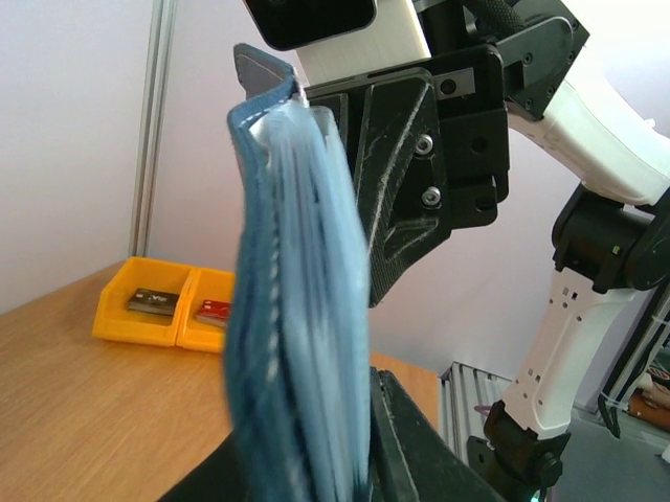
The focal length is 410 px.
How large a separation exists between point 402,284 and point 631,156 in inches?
20.65

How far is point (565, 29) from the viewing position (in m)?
0.226

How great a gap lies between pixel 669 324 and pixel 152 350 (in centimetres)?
87.1

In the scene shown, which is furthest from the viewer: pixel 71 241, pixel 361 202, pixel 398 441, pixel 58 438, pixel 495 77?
pixel 71 241

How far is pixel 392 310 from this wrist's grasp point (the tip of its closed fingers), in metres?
0.752

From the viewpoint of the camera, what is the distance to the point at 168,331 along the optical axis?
63.4 cm

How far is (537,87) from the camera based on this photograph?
24.2cm

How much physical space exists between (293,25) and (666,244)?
14.75 inches

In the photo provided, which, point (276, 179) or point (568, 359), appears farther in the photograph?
point (568, 359)

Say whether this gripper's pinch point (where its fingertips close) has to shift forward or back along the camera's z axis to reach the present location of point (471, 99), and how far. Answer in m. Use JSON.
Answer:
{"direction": "forward", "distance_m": 0.065}

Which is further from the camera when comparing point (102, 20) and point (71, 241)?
point (71, 241)

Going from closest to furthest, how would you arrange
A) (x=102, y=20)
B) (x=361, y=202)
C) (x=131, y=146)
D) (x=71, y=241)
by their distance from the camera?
(x=361, y=202), (x=102, y=20), (x=71, y=241), (x=131, y=146)

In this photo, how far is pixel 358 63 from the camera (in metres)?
0.158

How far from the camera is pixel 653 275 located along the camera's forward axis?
36.5 centimetres

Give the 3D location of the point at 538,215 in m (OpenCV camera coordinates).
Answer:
(0.372, -0.058, 0.732)

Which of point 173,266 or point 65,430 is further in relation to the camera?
point 173,266

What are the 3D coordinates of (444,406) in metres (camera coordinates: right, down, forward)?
(0.198, 0.278, 0.716)

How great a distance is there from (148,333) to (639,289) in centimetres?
62.4

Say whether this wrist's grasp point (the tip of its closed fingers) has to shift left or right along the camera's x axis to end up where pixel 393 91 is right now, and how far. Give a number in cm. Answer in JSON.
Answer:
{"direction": "right", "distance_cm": 2.0}

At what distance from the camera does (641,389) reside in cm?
85.7

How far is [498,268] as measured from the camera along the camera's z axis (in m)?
0.771

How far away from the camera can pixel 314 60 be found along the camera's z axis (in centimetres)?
16.1

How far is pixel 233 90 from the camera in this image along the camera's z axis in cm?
78.1

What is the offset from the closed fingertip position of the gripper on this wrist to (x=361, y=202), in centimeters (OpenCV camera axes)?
(0.8, -4.7, 2.7)

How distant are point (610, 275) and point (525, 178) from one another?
0.387 m

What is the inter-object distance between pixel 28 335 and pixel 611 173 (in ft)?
2.485

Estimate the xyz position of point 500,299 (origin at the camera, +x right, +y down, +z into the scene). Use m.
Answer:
(0.326, 0.100, 0.787)
